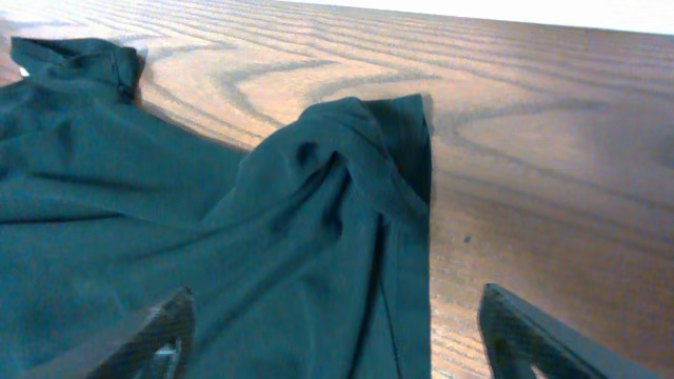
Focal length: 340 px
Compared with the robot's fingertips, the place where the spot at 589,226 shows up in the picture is higher.
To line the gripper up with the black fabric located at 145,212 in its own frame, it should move 16 cm left and 6 cm down.
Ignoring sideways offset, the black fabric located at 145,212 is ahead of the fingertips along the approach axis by 18 cm.
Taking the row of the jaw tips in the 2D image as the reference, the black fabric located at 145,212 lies above it.
